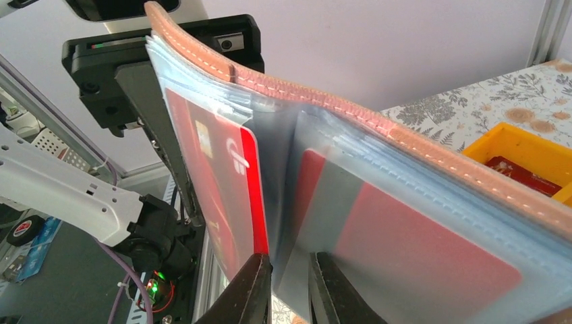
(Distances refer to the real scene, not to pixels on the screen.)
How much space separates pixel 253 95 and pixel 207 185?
0.148 ft

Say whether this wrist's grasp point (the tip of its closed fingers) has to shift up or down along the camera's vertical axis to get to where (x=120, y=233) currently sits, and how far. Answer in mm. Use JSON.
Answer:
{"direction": "down", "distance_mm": 56}

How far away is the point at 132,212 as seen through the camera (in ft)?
1.27

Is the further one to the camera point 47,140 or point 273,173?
point 47,140

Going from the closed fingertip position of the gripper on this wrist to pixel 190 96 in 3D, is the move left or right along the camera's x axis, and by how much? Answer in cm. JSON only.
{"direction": "left", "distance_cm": 3.1}

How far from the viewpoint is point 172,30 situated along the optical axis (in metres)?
0.09

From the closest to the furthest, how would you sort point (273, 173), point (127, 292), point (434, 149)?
point (434, 149) < point (273, 173) < point (127, 292)

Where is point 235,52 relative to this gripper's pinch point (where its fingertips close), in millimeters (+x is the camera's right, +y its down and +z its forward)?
(-33, -100, 76)

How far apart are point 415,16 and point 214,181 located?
1.892 feet

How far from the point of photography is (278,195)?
9.6 centimetres

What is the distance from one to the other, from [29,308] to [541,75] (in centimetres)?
107.1

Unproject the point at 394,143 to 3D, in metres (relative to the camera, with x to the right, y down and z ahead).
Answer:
(0.025, -0.005, 0.069)

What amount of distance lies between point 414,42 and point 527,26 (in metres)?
0.22

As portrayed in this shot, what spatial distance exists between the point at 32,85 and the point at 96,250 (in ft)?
1.17

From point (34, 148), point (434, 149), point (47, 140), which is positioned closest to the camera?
point (434, 149)

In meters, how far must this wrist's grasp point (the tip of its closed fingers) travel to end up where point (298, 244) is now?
0.01

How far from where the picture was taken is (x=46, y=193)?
1.063ft

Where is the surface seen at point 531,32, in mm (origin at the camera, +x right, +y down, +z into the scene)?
(486, -262, 571)

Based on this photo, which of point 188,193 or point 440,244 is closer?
point 440,244

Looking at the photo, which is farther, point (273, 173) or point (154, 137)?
point (154, 137)

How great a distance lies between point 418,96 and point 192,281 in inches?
23.50

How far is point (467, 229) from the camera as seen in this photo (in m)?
0.07

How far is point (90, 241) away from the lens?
618mm

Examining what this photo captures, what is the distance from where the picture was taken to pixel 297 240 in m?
0.10

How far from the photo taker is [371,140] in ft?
0.23

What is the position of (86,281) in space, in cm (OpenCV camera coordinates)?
(-38.1, 22.1, 54.4)

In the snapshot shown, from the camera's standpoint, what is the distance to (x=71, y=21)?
1.645 ft
